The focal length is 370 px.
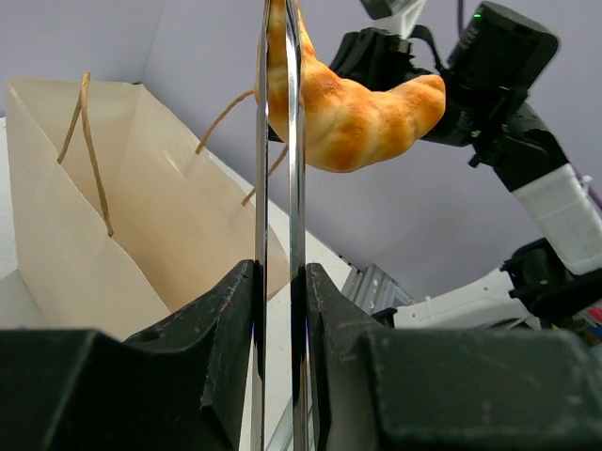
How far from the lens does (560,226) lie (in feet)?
1.341

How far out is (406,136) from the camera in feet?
0.649

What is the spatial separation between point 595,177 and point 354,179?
1.475 ft

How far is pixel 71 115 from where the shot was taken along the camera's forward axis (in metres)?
0.356

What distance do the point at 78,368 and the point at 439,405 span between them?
0.110 ft

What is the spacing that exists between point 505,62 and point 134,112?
0.372 m

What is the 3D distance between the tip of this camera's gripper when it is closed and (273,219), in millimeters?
712

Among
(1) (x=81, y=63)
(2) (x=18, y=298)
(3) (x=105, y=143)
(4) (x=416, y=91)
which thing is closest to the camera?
(4) (x=416, y=91)

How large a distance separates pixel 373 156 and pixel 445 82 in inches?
7.00

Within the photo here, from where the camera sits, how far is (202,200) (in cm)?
43.5

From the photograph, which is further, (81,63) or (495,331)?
(81,63)

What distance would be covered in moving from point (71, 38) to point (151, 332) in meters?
0.800

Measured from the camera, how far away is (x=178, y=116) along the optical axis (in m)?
0.937

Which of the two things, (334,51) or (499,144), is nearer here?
(499,144)

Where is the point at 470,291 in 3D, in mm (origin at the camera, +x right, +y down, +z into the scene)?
(266, 94, 552)

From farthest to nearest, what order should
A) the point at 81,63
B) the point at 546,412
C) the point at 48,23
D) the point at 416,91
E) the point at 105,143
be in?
the point at 81,63
the point at 48,23
the point at 105,143
the point at 416,91
the point at 546,412

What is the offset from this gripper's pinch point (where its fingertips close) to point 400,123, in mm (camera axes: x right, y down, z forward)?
(61, -72, 45)

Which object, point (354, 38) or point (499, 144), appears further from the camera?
point (499, 144)

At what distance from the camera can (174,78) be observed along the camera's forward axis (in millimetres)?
893

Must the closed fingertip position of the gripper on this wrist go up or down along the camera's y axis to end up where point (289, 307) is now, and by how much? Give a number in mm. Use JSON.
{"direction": "down", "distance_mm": 138}

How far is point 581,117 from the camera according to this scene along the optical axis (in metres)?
0.626

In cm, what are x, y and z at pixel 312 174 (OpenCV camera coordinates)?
(4.5, -13.1, 88.0)

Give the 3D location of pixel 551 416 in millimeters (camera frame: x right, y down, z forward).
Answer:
(20, 15, 29)

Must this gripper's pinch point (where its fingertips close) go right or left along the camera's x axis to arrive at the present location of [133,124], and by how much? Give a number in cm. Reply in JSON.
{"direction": "left", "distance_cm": 18.2}

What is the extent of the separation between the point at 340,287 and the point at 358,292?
0.164ft

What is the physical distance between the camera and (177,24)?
2.699 feet

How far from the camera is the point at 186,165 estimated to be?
430 millimetres
